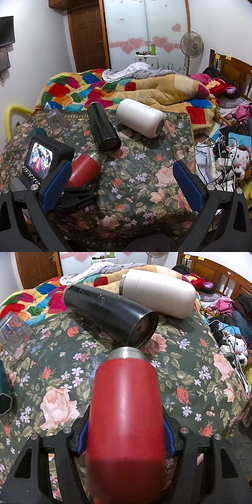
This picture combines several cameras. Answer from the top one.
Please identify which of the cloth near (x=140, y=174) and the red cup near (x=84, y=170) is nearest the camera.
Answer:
The red cup is nearer.
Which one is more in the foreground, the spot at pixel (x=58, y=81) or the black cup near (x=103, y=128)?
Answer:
The black cup near (x=103, y=128), it seems.
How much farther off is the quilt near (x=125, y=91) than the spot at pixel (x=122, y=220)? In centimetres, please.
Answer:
The quilt near (x=125, y=91) sits 61.7 centimetres further back.
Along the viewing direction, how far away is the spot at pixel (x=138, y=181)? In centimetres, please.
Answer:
25.8 centimetres from the camera.
